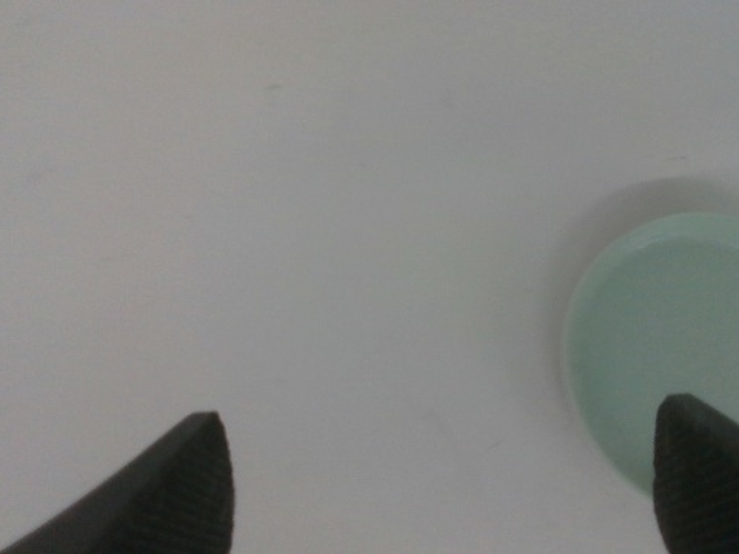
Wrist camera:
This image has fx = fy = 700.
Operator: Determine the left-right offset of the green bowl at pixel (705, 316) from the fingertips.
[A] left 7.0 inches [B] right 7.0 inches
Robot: B
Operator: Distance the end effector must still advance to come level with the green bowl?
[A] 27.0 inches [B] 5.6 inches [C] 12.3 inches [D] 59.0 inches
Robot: C
